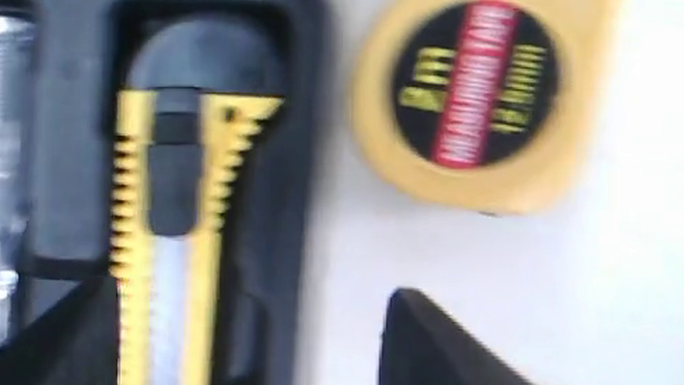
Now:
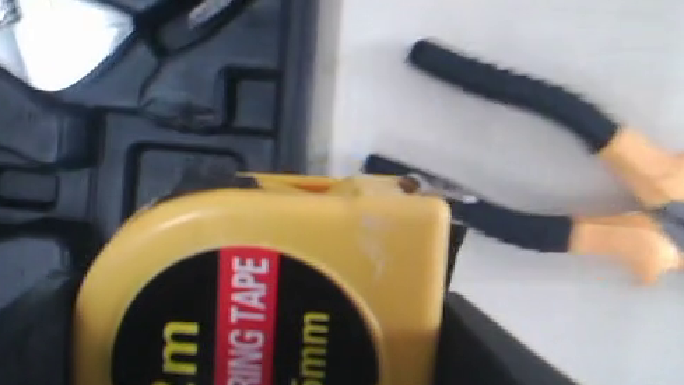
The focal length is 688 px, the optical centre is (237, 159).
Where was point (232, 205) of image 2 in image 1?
moved
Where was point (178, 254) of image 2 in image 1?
moved
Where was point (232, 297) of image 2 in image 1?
moved
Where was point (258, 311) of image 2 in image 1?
moved
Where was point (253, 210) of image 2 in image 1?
moved
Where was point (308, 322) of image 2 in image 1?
moved
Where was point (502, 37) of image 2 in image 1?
out of view
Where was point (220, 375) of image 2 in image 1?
moved
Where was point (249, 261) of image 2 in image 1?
moved
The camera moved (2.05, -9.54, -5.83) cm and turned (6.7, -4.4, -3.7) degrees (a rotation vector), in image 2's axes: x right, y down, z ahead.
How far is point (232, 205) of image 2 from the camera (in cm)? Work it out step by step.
Same point in image 1: it moved, so can't triangulate
Depth by eye: about 10.3 cm
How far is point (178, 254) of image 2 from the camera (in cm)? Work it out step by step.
Same point in image 1: it moved, so can't triangulate
Depth by eye: about 10.4 cm
